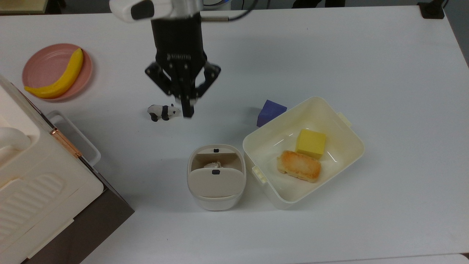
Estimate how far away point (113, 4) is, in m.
0.440
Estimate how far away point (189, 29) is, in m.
0.475
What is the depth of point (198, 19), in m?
0.493
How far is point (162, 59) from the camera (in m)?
0.527
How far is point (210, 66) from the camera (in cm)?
52.7
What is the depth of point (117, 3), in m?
0.436
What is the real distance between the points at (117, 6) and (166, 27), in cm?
7.0
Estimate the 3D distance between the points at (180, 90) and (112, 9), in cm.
16.2
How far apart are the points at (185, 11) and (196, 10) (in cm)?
1.8
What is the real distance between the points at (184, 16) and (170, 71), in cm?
9.4
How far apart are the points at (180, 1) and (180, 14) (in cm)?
1.7
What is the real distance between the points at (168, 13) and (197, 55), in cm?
8.2
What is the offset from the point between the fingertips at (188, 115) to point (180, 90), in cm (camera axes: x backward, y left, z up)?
4.1, 0.7, 4.0
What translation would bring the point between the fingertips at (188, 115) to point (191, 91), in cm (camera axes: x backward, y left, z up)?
4.3, -1.1, 3.8
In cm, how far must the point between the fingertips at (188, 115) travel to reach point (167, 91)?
6.1
